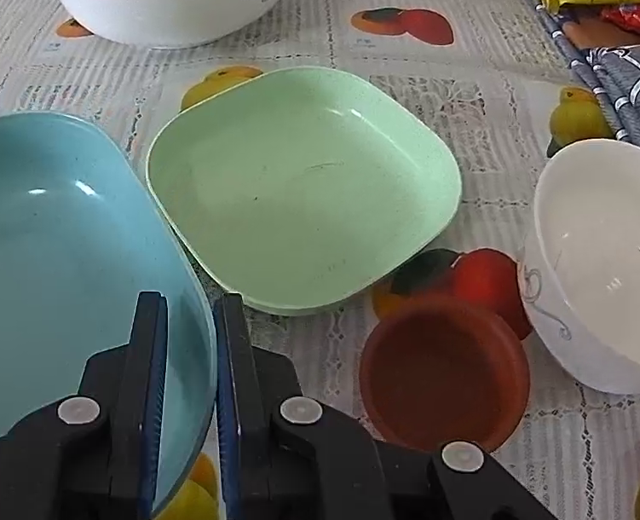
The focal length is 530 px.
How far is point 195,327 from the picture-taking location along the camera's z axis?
11.3cm

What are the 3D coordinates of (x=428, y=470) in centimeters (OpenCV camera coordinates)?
(1.8, 3.3, 7.8)

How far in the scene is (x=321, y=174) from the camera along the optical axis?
0.955ft

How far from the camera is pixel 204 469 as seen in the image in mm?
202

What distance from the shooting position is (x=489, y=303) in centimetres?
25.2

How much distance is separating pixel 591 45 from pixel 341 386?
342 millimetres

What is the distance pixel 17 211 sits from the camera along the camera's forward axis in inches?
5.94

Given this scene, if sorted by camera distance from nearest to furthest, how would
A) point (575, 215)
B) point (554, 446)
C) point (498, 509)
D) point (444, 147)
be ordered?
point (498, 509), point (554, 446), point (575, 215), point (444, 147)

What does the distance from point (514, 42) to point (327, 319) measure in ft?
0.949

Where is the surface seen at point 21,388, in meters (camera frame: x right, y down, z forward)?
(-0.081, 0.040, 0.129)

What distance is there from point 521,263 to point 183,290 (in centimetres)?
15.8

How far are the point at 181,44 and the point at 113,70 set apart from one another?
0.182ft

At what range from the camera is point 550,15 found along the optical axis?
0.400 meters

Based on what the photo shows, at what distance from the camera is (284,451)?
0.078 m

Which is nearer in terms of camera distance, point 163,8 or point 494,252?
point 494,252

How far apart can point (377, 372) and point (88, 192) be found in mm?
127

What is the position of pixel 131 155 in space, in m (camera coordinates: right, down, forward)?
(-0.110, -0.061, 0.290)

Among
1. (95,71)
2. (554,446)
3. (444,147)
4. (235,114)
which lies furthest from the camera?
(95,71)

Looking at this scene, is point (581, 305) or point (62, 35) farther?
point (62, 35)

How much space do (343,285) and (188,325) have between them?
14.3cm

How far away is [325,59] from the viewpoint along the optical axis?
1.121ft

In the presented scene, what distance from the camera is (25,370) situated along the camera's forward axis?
13.1cm

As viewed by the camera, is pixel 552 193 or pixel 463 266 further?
pixel 463 266
